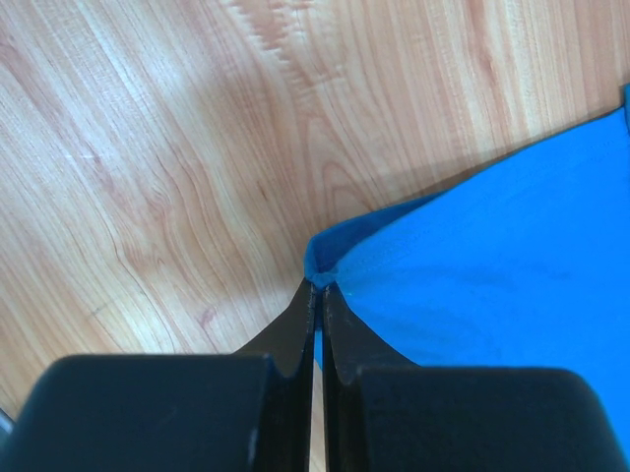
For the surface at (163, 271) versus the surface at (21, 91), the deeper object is the surface at (163, 271).
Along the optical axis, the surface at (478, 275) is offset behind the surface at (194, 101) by 5.2 cm.
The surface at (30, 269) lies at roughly 14.2 cm from the camera.
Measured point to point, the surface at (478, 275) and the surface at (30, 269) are 19.6 cm apart.
